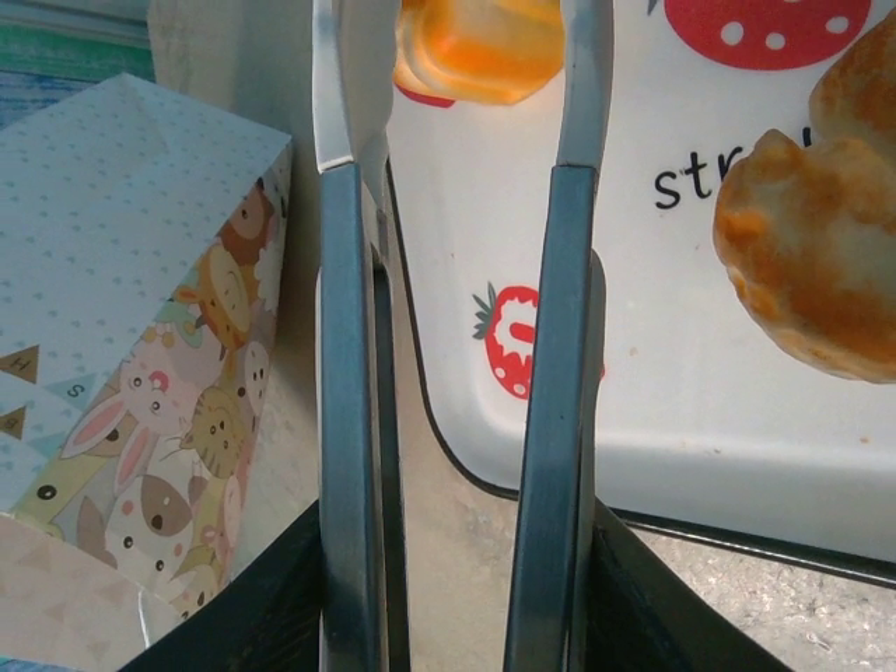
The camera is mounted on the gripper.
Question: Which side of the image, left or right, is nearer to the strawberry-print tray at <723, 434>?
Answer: right

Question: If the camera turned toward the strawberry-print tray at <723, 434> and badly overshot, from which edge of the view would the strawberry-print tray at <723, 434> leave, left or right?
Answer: left

